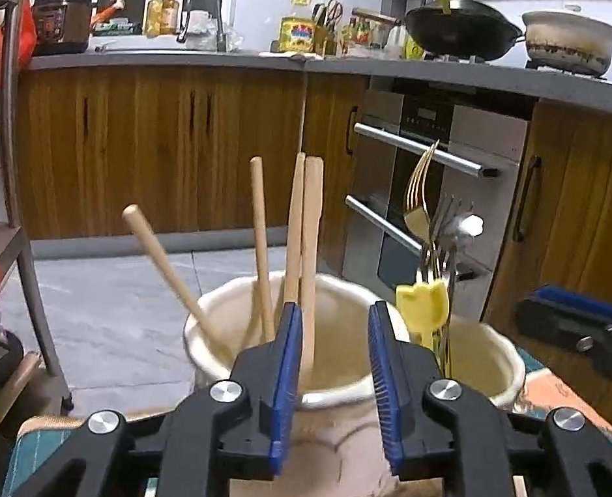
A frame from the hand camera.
> does the yellow plastic utensil sit closer to the lens than the surface at (292, 432) does
No
> I want to know how far the surface at (164, 8) is from the surface at (340, 6). A rough figure will do.
Approximately 0.9 meters
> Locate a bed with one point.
This image doesn't seem to have a bed in it.
> Along the viewing direction, how far away is the surface at (572, 61)? A rough figure will do.
Approximately 0.7 meters
> Point to a wooden stick, then give the depth in metres.
(311, 261), 0.2 meters
